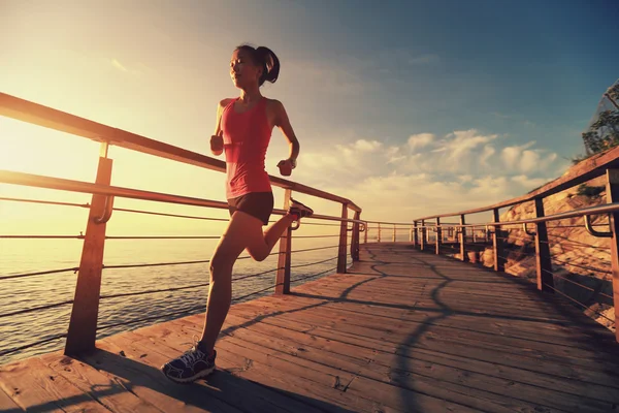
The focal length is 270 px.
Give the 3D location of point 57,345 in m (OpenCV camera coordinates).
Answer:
(-9.18, 5.05, 9.85)

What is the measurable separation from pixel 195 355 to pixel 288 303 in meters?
1.58

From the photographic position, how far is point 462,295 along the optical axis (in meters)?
3.14

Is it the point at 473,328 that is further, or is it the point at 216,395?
the point at 473,328

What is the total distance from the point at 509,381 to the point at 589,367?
21.7 inches

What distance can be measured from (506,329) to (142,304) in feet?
53.2

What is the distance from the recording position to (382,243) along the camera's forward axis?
1579 cm

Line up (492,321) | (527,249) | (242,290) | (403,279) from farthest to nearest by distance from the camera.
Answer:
(242,290), (527,249), (403,279), (492,321)

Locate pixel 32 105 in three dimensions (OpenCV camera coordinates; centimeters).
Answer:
(-121, -44, 118)

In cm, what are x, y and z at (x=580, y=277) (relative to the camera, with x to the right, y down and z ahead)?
(822, 214, 821)

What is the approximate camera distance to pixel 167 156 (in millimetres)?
1871

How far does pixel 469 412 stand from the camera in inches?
41.9

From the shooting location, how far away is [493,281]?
4.02 metres

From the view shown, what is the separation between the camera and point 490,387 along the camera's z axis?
49.0 inches

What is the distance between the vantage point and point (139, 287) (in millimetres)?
17734

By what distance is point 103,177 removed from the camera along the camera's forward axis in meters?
1.56

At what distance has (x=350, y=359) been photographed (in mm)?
1516

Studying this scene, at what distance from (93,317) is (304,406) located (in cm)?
131

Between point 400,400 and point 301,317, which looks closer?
point 400,400

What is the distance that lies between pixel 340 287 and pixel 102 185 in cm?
290

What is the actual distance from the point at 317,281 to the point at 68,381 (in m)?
3.02

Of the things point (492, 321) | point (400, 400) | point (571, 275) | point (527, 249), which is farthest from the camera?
point (527, 249)
